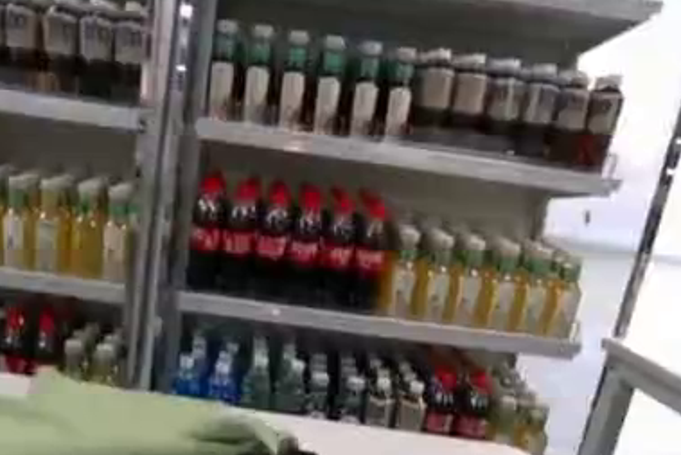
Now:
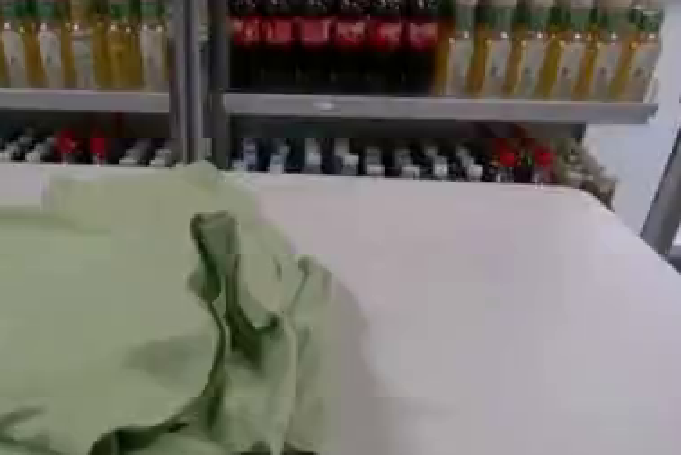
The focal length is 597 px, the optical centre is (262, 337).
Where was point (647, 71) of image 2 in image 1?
[570, 314]
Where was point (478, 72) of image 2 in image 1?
[420, 299]
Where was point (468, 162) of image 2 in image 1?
[410, 377]
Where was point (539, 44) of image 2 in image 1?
[474, 280]
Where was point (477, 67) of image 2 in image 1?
[419, 294]
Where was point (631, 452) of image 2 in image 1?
out of view
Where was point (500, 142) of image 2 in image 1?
[440, 360]
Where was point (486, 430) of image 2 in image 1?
out of view
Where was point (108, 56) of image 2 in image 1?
[70, 245]
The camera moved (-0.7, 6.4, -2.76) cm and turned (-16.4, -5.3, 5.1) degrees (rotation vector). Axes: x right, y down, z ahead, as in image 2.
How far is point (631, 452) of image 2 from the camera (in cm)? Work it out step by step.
Same point in image 1: out of view, so can't triangulate
Depth by eye ~ 27.9 cm
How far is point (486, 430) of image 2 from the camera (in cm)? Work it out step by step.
Same point in image 1: out of view, so can't triangulate
Depth by eye ~ 29.0 cm
